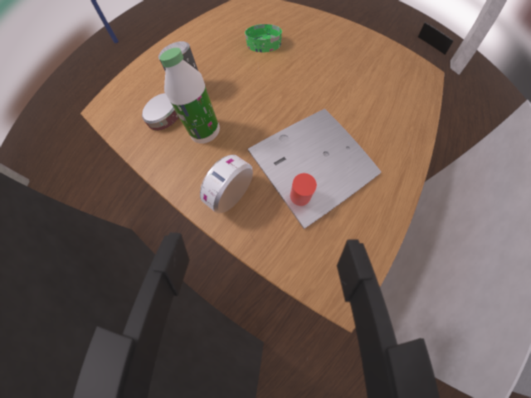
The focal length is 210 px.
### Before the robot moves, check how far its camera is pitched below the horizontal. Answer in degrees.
72

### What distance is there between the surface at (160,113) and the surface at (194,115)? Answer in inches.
5

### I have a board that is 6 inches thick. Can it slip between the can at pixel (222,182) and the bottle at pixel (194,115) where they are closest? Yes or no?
No.

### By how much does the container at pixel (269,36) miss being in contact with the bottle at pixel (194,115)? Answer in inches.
10

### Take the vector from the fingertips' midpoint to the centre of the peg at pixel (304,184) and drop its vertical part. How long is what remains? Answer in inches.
4

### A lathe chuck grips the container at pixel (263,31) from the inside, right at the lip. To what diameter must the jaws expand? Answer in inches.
4

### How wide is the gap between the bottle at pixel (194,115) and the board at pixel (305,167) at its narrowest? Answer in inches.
3

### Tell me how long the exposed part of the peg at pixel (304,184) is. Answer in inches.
2

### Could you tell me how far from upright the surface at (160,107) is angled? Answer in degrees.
90

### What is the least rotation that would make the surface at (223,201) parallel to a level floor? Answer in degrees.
89

